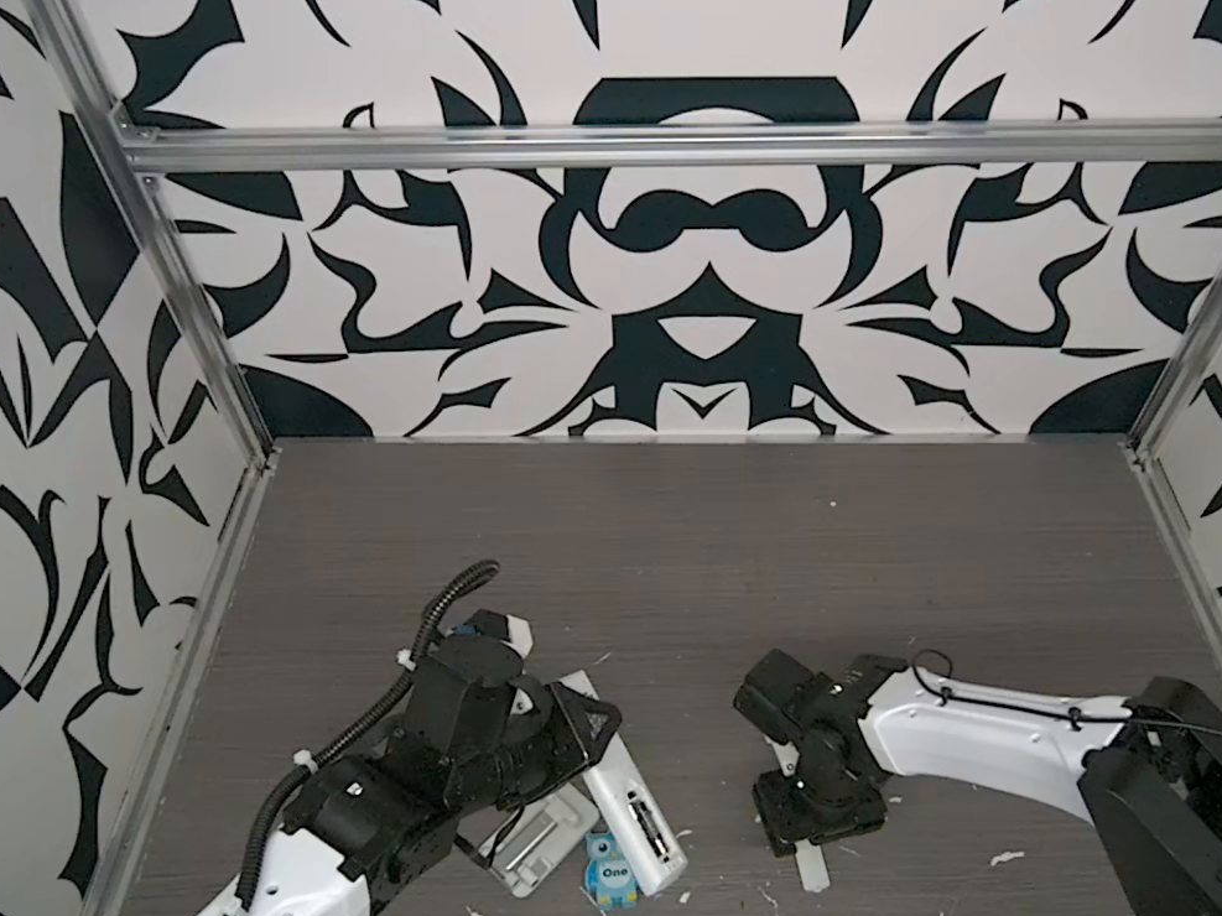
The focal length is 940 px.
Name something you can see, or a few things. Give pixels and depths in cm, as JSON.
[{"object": "aluminium frame top bar", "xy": [136, 145], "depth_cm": 93.6}]
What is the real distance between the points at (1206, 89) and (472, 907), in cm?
105.7
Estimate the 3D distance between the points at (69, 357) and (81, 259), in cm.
9.4
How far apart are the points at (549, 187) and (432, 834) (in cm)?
70.8
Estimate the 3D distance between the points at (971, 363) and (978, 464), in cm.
14.8
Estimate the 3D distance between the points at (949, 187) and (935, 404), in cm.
30.6
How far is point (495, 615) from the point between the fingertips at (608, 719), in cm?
13.2
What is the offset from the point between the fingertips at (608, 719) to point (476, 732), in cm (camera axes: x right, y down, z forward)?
-7.3, -2.8, -18.7
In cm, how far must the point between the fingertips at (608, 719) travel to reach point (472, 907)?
23.5
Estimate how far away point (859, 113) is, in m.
0.950
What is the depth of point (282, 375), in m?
1.194
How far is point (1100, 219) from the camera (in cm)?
103.8
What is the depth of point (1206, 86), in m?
0.917
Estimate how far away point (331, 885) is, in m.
0.510
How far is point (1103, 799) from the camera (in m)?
0.481
